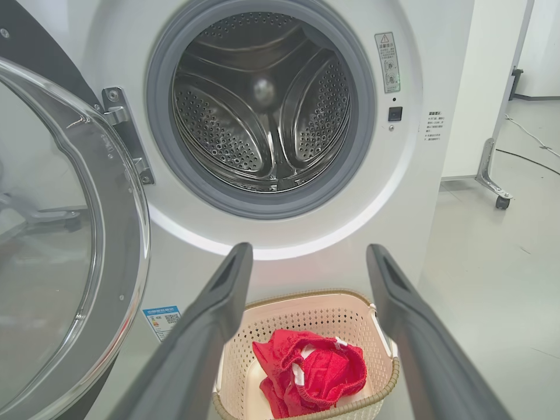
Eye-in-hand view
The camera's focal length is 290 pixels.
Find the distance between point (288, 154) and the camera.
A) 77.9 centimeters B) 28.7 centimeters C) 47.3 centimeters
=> C)
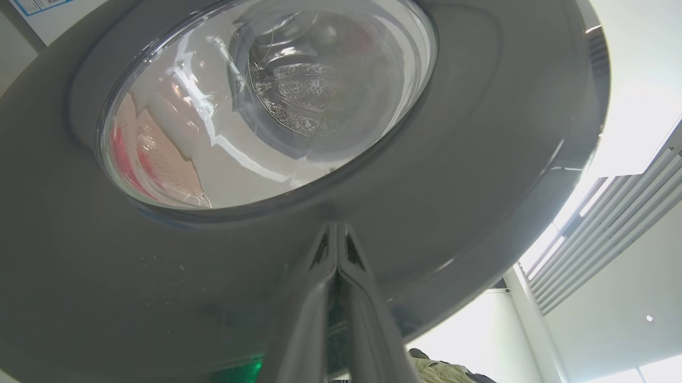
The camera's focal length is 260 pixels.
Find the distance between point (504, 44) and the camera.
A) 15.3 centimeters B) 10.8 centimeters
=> A)
